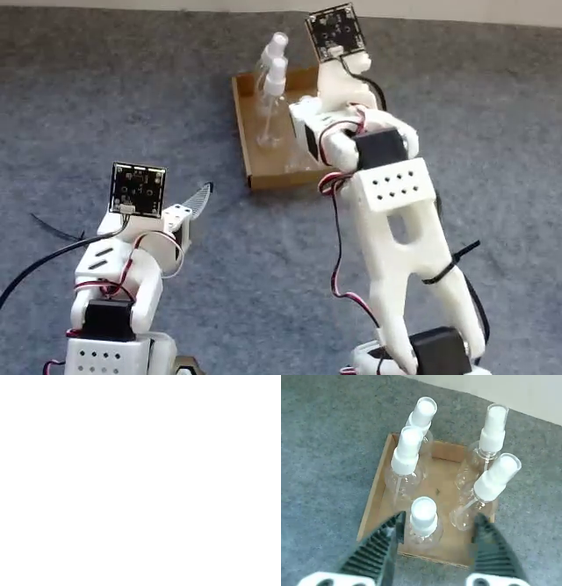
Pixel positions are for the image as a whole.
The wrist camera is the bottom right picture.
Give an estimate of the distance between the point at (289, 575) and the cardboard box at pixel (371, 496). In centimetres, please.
14.2 centimetres
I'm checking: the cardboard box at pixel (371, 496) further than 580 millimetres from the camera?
no
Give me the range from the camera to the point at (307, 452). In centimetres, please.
30.9 centimetres
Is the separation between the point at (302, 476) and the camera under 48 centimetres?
yes
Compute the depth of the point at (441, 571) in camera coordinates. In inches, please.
10.0 inches
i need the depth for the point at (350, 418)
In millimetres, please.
338 millimetres
